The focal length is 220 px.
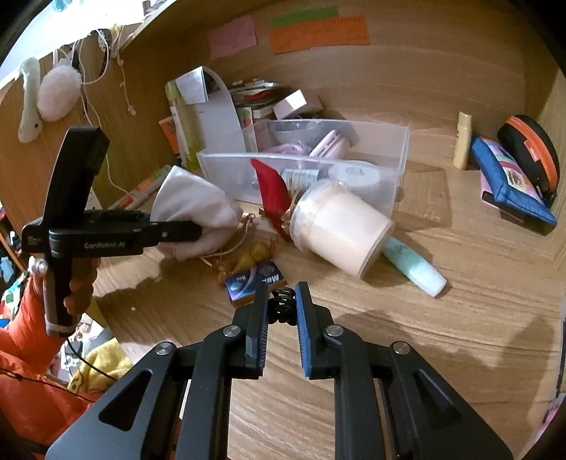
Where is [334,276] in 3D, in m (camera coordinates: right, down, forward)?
(0.046, 0.034, 0.180)

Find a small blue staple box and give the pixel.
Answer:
(255, 283)

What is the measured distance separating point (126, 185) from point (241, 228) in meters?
0.364

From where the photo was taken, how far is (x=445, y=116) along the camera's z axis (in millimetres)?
266

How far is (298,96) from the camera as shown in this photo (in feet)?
1.100

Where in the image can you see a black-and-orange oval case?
(531, 149)

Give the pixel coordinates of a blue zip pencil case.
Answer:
(509,184)

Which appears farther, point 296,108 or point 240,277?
point 296,108

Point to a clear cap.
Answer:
(299,217)

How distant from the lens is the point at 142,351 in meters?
0.148

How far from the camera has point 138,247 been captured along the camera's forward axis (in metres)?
0.139

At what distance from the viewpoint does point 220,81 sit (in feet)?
1.007

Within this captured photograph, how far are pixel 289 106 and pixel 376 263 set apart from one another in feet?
1.058

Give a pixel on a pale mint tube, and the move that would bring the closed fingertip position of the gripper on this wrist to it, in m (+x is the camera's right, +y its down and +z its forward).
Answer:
(414, 265), offset (0.108, -0.013, 0.024)

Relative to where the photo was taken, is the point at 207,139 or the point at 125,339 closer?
the point at 125,339

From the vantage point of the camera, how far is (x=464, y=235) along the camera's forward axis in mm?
175

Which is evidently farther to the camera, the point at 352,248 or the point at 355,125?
the point at 355,125

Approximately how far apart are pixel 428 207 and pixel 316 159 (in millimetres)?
155

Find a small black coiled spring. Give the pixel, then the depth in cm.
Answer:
(282, 306), 10.5 cm

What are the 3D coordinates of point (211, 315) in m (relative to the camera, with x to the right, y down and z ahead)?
(-0.058, 0.067, 0.171)

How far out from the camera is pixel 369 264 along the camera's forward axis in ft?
0.500

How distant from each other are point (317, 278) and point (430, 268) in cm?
9.8

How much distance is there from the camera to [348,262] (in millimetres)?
149
